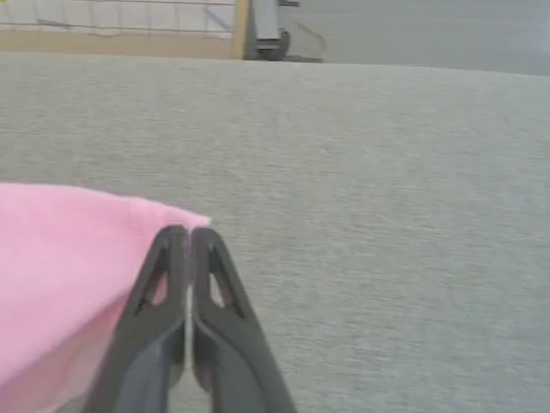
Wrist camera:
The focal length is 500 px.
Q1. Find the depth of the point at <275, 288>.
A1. 0.233 meters

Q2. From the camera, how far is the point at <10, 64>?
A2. 0.327 meters

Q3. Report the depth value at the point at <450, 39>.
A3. 1.051 meters

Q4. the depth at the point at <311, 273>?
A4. 0.242 meters

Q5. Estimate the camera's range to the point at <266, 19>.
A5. 0.929 meters

